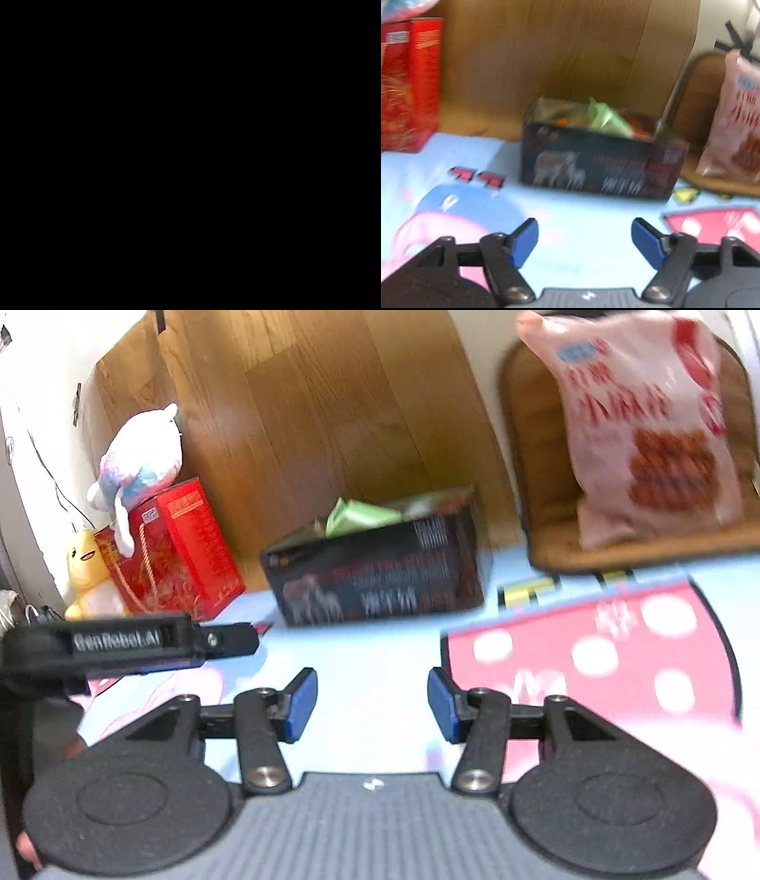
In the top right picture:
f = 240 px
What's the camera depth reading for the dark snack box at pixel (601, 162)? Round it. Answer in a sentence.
The estimated depth of the dark snack box at pixel (601, 162) from the camera is 27 cm.

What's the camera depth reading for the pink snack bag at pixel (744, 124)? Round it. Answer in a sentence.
The estimated depth of the pink snack bag at pixel (744, 124) from the camera is 33 cm.

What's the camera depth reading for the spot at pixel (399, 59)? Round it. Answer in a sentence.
The estimated depth of the spot at pixel (399, 59) from the camera is 24 cm.

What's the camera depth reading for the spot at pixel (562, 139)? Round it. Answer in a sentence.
The estimated depth of the spot at pixel (562, 139) from the camera is 26 cm.

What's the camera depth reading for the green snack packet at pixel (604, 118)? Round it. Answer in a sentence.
The estimated depth of the green snack packet at pixel (604, 118) from the camera is 28 cm.

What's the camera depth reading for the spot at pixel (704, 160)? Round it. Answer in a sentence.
The estimated depth of the spot at pixel (704, 160) from the camera is 39 cm.

